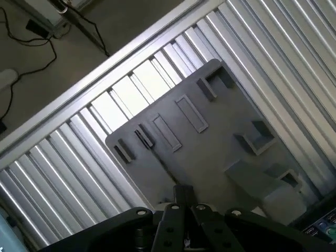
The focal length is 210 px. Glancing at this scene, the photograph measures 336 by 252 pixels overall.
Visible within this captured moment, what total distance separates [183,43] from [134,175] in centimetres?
20.9

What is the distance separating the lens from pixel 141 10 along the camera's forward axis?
112.8 cm

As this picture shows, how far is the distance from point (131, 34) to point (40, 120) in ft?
3.149

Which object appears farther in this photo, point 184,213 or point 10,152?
point 10,152

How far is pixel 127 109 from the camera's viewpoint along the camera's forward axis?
0.314 metres

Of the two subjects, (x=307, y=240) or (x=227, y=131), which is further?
(x=227, y=131)

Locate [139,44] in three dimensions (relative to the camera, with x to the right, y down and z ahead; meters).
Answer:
(-0.042, -0.125, 0.308)

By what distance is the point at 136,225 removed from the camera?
0.094 meters

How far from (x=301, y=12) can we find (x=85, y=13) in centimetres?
115.8

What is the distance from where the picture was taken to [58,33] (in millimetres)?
1142

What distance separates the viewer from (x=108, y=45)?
1139mm

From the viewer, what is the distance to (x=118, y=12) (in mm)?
1131

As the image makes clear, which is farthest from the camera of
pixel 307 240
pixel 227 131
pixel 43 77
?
pixel 43 77

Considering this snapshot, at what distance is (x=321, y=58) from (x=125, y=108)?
1.008 feet

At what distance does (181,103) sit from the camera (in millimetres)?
296

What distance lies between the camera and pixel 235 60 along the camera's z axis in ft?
1.016

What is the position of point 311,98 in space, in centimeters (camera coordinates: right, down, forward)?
(21.9, -4.7, 31.1)
